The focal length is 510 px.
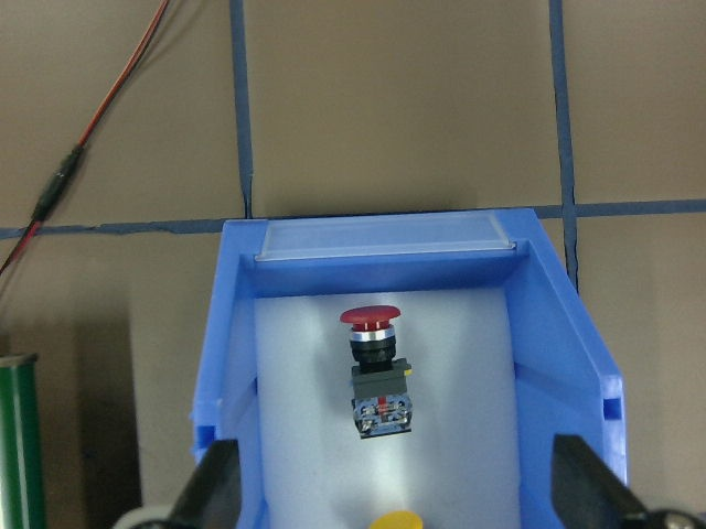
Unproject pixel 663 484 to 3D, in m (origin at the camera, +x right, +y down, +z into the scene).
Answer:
(0.231, 0.165, 0.382)

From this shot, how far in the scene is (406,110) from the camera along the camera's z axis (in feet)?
1.249

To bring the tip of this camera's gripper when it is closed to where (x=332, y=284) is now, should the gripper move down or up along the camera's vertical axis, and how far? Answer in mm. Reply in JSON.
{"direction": "up", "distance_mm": 44}

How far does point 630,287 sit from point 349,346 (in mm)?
218

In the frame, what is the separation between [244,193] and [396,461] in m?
0.216

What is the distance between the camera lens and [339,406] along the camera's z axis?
1.127ft

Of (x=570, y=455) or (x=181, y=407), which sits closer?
(x=570, y=455)

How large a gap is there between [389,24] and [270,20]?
8.8 cm

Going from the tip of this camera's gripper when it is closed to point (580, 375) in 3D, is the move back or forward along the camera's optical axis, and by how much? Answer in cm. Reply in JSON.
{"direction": "forward", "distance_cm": 10.2}

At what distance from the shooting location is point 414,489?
0.344 m

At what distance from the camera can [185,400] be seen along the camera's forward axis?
36.9cm

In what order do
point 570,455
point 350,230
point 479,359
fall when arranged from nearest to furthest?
1. point 570,455
2. point 350,230
3. point 479,359

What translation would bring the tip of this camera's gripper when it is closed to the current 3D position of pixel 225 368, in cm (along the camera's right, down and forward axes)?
(-7.6, -0.6, 9.4)

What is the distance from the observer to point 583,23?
1.277 feet

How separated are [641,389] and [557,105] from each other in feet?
0.730

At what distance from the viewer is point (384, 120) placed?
1.245 ft

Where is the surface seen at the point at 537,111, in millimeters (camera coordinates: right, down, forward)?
(137, -115, 385)

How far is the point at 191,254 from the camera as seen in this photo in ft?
1.218

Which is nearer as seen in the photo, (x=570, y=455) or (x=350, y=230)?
(x=570, y=455)

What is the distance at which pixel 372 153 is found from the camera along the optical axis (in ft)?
1.243

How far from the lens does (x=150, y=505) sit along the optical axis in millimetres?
365

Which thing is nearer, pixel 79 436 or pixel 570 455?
pixel 570 455

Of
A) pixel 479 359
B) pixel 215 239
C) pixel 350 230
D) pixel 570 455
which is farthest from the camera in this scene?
pixel 215 239

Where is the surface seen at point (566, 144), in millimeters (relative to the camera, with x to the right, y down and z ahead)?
(159, -90, 386)

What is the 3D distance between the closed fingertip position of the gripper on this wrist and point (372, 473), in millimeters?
201

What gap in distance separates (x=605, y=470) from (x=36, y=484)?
1.041 feet

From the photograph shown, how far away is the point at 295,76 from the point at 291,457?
0.883 feet
